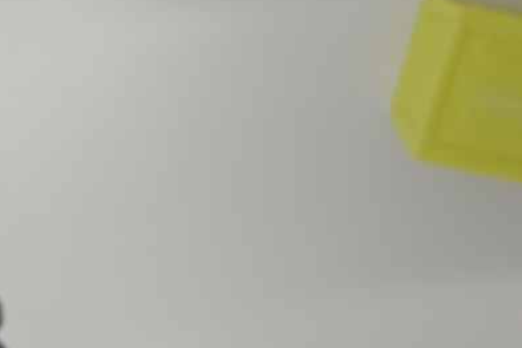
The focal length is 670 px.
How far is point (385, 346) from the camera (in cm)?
32.0
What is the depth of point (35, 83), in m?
0.281
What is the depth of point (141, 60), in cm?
27.8
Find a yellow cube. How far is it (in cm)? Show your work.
Location: (497, 87)
Edges: (476, 171), (518, 15)
Apparent span = √((518 - 476)² + (171 - 15)²) = 162 px
Real span ≈ 5.5 cm
Depth = focal length × real span / apparent span = 670 × 5.5 / 162 = 22.7 cm
